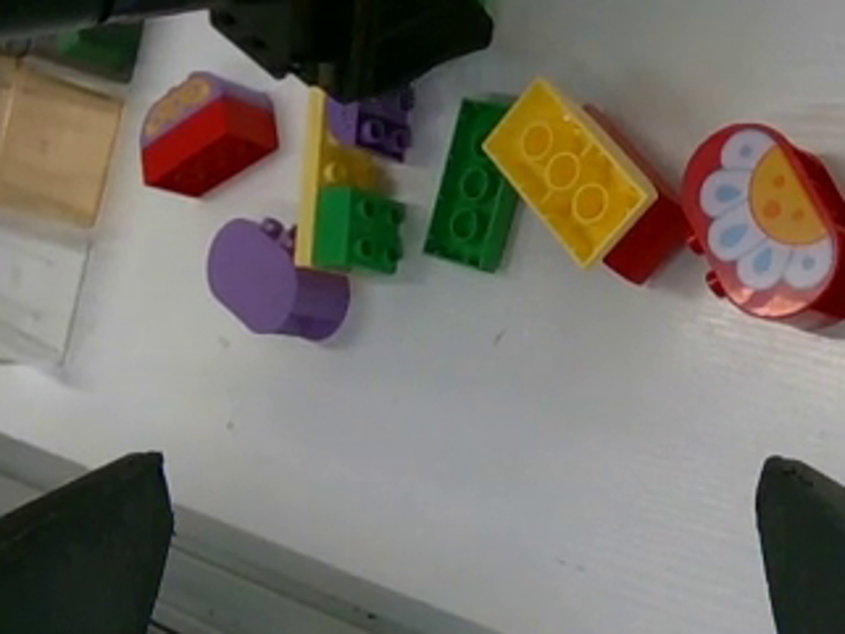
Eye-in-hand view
To move the purple brick at 275,295 toward the frame edge it is already nearest, should the wrist yaw right or left? right
If the green brick at 356,224 were in the middle of the frame, which direction, right or left, would the camera turn to put the yellow brick at 567,169 there instead? right
If every pixel's y were replaced by height minus y, which side would the purple brick at 275,295 land on, right or left? left
If this image were shown on a transparent display and viewed from its back, is the yellow brick at 567,169 to the right or left of the green brick at 356,224? left
